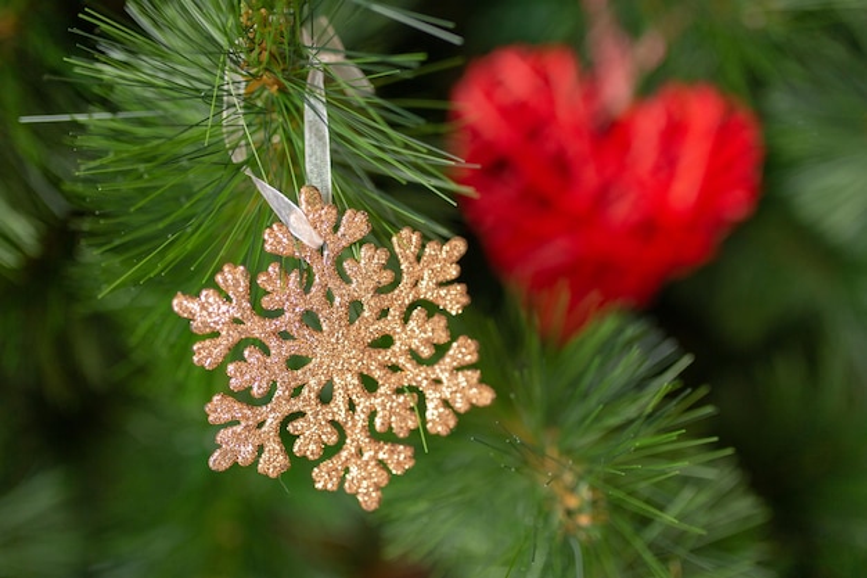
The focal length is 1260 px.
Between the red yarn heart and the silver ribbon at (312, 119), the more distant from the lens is the red yarn heart.
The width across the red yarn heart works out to 10.4 cm.
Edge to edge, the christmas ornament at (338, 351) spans 8.3 cm.
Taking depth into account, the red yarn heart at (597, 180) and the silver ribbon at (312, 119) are 17.5 cm apart.
